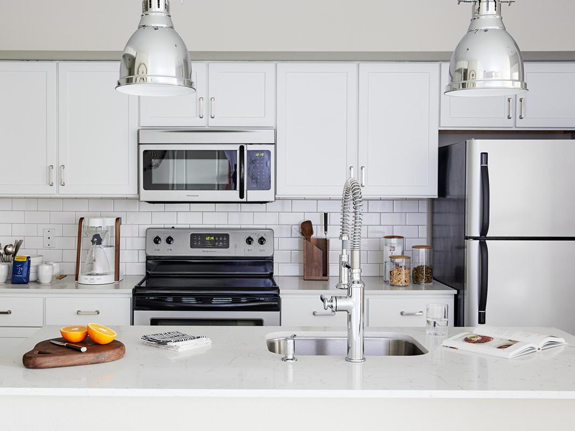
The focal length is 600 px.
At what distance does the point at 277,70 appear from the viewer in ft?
12.3

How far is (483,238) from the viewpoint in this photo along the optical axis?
11.2 ft

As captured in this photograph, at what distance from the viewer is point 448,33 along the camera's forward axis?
359 centimetres

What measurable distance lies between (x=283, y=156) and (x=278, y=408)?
214 cm

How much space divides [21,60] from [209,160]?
1.35 meters

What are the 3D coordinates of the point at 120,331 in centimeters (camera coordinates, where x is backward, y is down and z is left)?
(-243, 47, 69)

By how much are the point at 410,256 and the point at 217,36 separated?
191cm

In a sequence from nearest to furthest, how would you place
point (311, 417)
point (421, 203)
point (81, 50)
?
point (311, 417), point (81, 50), point (421, 203)

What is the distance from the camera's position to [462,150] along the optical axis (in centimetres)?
350

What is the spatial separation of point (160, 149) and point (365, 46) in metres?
1.40

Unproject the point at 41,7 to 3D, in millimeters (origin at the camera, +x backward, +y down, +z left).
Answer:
(-3562, -1255, 1480)

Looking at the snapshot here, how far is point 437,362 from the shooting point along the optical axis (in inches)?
80.5

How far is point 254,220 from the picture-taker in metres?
4.16

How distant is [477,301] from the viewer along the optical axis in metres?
3.43

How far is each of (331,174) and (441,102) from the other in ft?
2.73

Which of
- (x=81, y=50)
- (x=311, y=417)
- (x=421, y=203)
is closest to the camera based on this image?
(x=311, y=417)

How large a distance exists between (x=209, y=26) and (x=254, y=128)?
0.67 m

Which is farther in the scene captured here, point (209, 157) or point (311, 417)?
point (209, 157)

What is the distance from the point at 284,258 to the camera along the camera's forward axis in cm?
419

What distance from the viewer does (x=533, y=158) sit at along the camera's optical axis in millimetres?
3397

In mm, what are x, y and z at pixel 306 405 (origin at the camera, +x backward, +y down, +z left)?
(-1853, 590, -60)

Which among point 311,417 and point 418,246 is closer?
point 311,417
